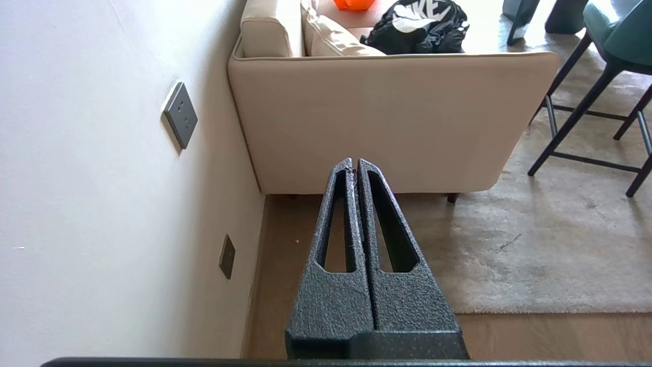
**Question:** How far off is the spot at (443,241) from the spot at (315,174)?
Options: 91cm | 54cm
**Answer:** 54cm

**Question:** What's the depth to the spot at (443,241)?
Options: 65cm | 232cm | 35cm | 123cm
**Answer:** 123cm

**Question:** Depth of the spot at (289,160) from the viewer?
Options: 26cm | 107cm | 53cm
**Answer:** 107cm

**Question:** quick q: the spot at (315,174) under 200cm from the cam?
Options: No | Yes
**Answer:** Yes

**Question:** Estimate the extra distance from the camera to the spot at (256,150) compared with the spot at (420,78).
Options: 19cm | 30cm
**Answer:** 19cm

